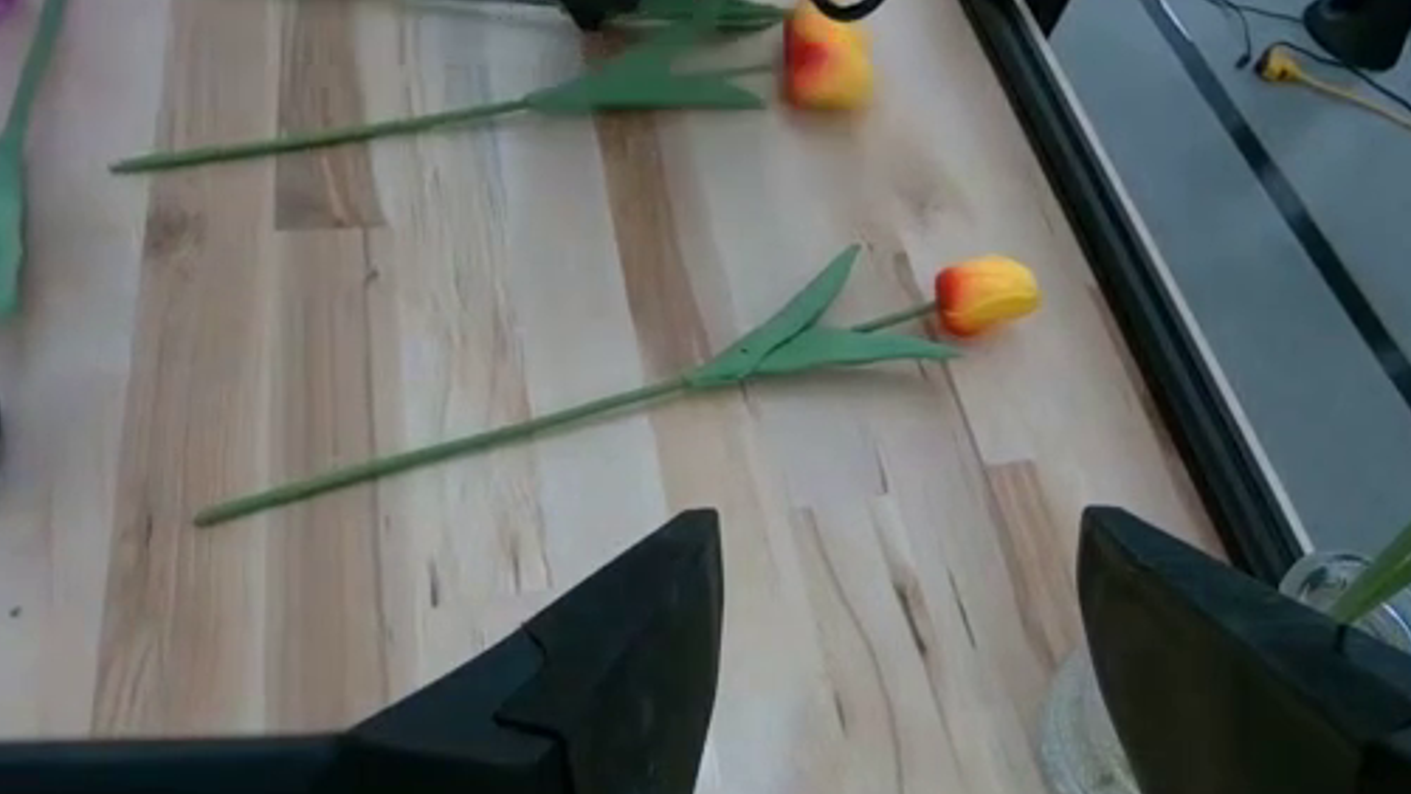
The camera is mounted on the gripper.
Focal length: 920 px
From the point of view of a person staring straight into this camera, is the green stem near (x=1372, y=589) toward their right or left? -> left
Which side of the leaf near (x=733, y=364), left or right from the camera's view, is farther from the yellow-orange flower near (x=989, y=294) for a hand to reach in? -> left
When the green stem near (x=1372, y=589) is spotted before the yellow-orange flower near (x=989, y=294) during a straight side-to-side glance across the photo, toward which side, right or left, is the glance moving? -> left
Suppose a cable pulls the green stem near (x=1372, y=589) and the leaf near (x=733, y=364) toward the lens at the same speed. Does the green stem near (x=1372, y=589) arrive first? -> yes
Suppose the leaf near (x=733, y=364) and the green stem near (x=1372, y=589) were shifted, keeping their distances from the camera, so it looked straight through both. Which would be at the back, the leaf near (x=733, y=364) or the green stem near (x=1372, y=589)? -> the leaf
